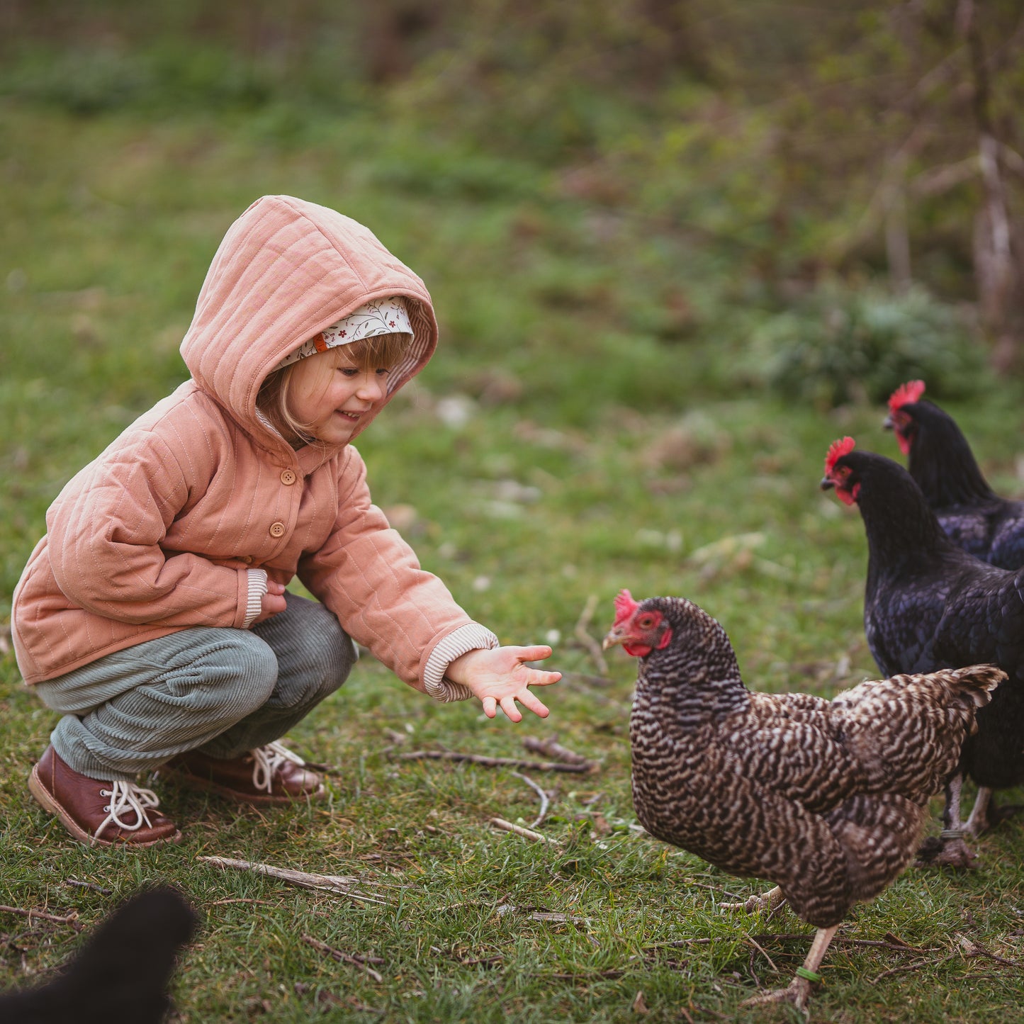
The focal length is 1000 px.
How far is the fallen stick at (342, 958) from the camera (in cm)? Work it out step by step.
Edge pixels: (301, 935), (382, 978)
Physical size: about 21.1 cm
Size in the image = sqrt((382 - 301)^2 + (978 - 935)^2) = 92 px
Depth = focal length * physical size / size in the image = 1000 * 21.1 / 92 = 229.3 cm
